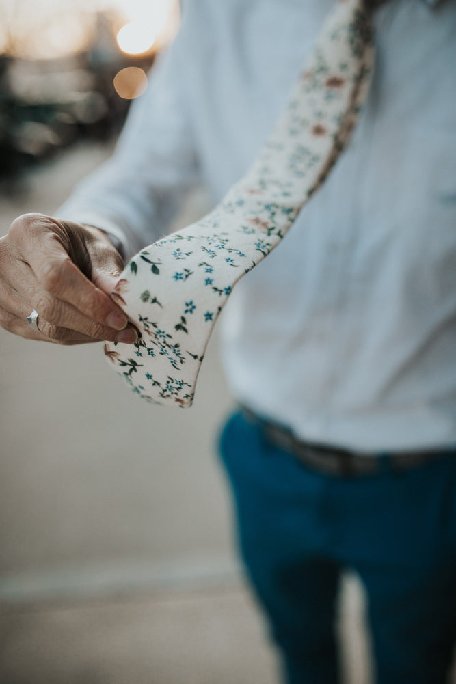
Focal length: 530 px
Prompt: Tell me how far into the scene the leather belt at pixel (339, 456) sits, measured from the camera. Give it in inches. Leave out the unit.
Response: 25

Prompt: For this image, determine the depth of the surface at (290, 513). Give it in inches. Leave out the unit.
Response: 27

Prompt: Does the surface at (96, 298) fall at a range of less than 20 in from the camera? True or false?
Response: True

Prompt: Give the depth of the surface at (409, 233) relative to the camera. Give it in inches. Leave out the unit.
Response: 21

